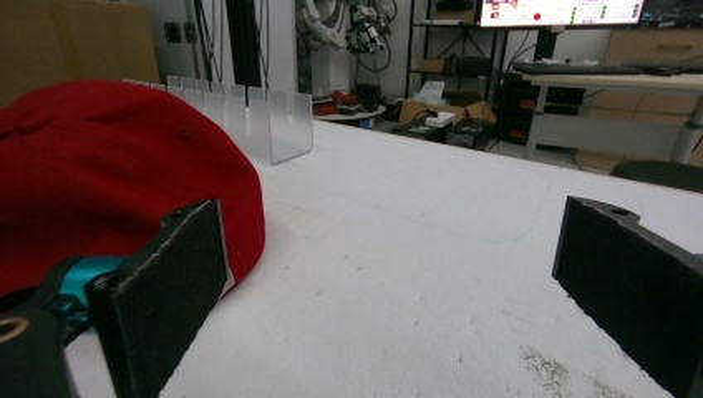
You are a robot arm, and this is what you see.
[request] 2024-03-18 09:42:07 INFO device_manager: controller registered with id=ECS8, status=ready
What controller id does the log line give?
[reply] The id is ECS8.
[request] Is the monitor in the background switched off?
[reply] No, its screen is lit up.
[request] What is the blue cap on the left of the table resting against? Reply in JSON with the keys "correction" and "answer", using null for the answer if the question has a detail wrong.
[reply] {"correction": "The cap on the left is red, not blue.", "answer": null}
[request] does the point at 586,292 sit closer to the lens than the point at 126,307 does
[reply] No
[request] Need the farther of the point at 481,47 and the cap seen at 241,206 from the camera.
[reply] point at 481,47
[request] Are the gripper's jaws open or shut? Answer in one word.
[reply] Open
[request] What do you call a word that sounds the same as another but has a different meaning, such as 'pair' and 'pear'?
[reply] A homophone
